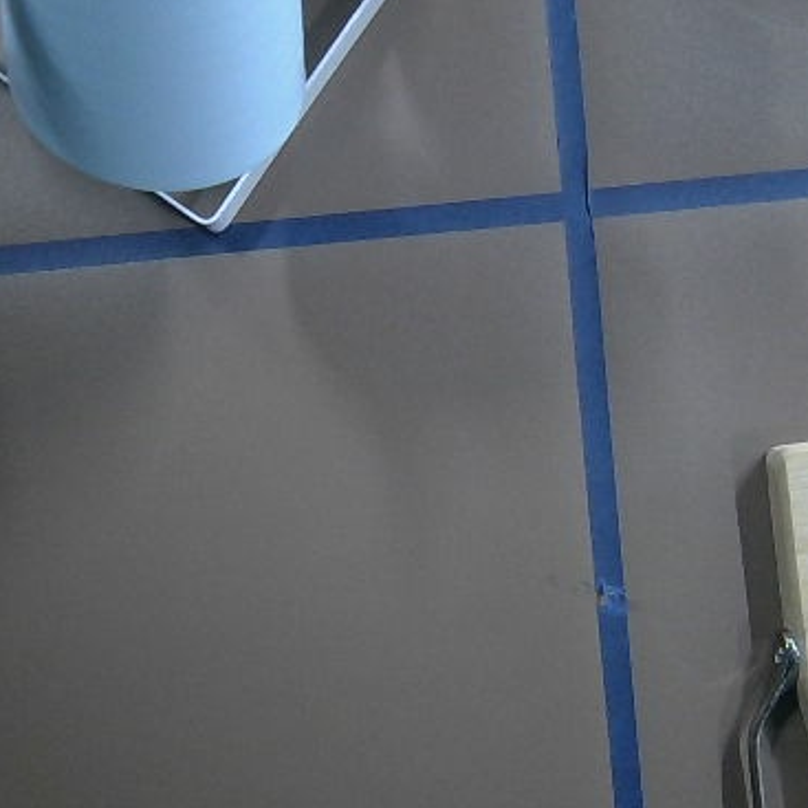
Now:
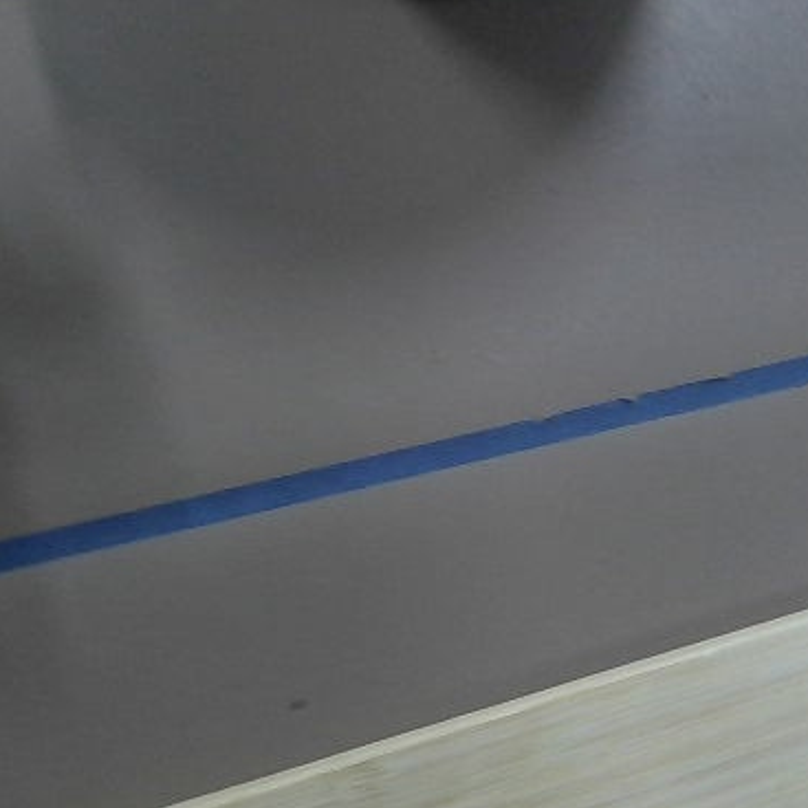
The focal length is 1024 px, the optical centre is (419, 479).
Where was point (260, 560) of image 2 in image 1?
out of view
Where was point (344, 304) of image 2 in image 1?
out of view
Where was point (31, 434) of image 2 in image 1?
[786, 78]
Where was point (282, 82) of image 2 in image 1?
out of view
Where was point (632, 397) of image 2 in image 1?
out of view
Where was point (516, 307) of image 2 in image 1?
out of view
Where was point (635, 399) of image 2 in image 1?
out of view
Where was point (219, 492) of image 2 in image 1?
out of view
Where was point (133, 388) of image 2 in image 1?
out of view
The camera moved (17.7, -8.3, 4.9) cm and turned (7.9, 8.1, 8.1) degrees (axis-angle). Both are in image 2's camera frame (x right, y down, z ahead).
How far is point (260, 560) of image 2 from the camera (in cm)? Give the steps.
Match in image 1: out of view, so can't triangulate
Estimated depth ≈ 32.4 cm
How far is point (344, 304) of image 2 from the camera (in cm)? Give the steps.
Match in image 1: out of view, so can't triangulate
Estimated depth ≈ 34.0 cm
